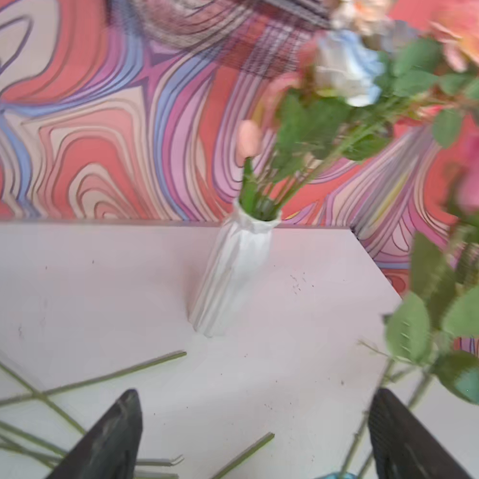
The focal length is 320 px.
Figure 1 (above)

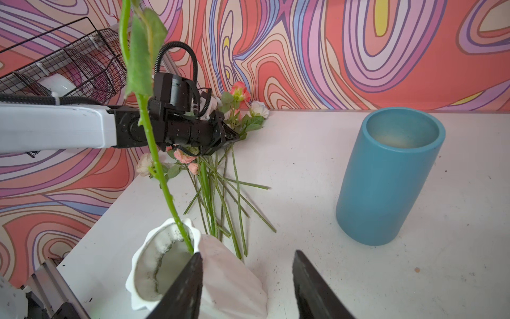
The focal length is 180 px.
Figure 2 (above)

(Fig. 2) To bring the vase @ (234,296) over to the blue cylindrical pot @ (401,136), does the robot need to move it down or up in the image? up
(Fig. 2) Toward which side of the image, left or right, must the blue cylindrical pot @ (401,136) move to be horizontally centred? left
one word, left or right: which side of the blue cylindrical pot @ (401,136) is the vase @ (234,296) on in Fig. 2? left
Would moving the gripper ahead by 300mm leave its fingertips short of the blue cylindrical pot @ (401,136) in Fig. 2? no
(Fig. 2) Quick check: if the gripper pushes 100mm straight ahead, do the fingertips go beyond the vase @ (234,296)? yes
